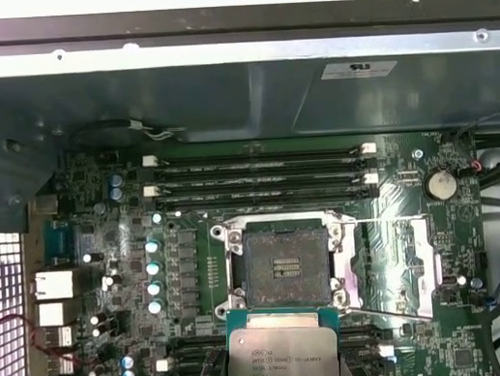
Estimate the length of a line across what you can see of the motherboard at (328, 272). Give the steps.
Actual size ≈ 28.1 cm
Edges: (74, 280), (485, 268)
Apparent size = √((485 - 74)² + (280 - 268)²) = 411 px
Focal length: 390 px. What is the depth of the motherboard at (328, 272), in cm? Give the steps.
Distance from the camera = focal length × actual size / apparent size = 390 × 28.1 / 411 = 26.7 cm
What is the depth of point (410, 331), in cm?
26.9
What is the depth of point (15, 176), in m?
0.193
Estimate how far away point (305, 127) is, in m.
0.253
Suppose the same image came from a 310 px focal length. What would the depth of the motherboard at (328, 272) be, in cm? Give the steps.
Distance from the camera = focal length × actual size / apparent size = 310 × 28.1 / 411 = 21.2 cm
